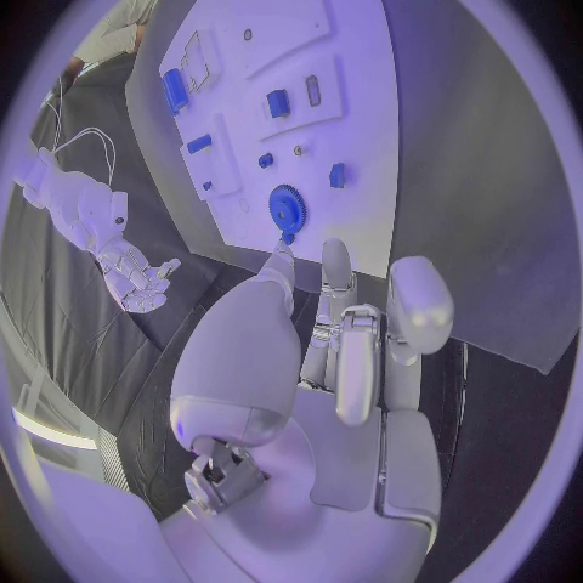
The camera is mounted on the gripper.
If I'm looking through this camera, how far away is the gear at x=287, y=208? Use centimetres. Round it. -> 21 centimetres
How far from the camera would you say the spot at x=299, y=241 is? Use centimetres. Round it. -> 26 centimetres
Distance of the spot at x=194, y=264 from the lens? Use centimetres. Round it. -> 115 centimetres
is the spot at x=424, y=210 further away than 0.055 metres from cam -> Yes
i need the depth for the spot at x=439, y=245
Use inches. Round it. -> 5 inches
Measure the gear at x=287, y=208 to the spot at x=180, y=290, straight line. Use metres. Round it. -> 1.22 metres
